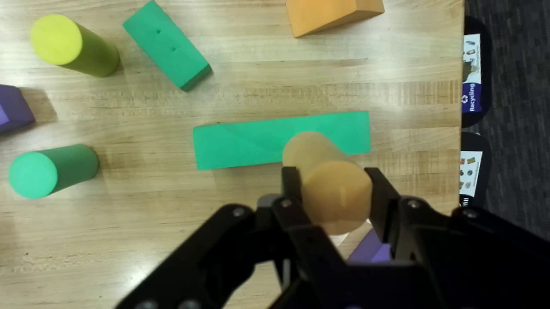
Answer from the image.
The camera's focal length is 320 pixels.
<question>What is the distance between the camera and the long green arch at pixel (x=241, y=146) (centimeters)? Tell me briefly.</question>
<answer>The distance between the lens and the long green arch at pixel (x=241, y=146) is 26.4 centimeters.</answer>
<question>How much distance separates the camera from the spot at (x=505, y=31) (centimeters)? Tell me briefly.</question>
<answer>The camera is separated from the spot at (x=505, y=31) by 139.5 centimeters.</answer>
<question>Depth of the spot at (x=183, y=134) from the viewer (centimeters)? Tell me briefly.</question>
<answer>The camera is separated from the spot at (x=183, y=134) by 33.3 centimeters.</answer>
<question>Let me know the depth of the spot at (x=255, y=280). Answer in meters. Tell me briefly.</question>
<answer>The z-distance from the camera to the spot at (x=255, y=280) is 0.355 meters.</answer>
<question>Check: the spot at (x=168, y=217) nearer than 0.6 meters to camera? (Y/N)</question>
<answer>Y</answer>
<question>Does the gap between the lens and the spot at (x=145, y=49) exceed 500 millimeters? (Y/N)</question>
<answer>N</answer>
